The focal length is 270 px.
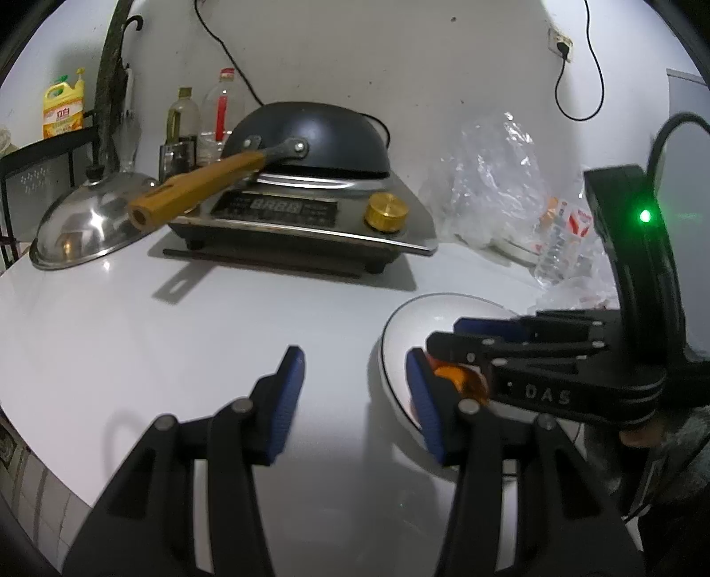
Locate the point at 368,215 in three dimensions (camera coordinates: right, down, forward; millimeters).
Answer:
(15, -67, 247)

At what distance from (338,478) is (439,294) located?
0.589ft

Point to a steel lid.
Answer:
(89, 222)

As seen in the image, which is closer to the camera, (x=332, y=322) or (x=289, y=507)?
(x=289, y=507)

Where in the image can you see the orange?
(462, 382)

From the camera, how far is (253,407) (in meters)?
0.075

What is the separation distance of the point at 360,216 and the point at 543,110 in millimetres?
694

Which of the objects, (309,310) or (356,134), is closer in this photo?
(309,310)

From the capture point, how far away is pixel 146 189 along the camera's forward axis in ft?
1.205

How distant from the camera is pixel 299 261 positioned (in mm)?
305

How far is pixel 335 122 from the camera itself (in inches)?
13.61

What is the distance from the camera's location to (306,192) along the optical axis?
28.1cm

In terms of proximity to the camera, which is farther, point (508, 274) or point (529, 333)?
point (508, 274)

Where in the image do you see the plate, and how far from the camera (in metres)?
(400,329), 0.203 metres

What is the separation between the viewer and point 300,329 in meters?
0.222

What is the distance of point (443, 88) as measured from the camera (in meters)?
0.499

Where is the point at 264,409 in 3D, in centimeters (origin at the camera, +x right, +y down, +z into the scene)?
(-2.8, 3.9, 7.7)

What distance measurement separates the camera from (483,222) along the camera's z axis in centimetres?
41.8

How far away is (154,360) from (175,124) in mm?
605

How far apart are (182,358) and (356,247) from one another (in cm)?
18.8
